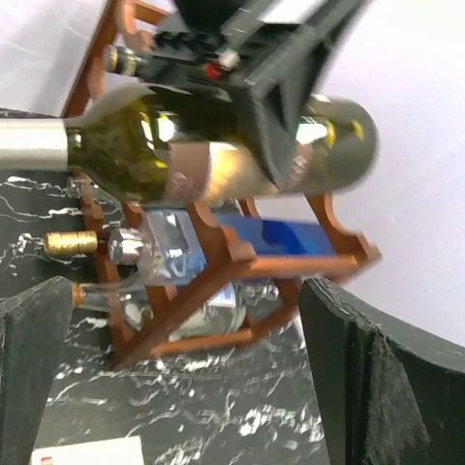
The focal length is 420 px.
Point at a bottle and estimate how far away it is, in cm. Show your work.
Pixel: (155, 142)
Edge pixels: (145, 200), (149, 84)
Apparent span = sqrt((149 - 145)**2 + (200 - 84)**2) = 116 px
Physical span ~ 6.7 cm
Distance from the camera = focal length * physical span / apparent span = 420 * 6.7 / 116 = 24.3 cm
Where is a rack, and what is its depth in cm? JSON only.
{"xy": [234, 263], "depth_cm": 35.8}
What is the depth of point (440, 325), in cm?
59.7
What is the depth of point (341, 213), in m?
0.713
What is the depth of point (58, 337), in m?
0.136
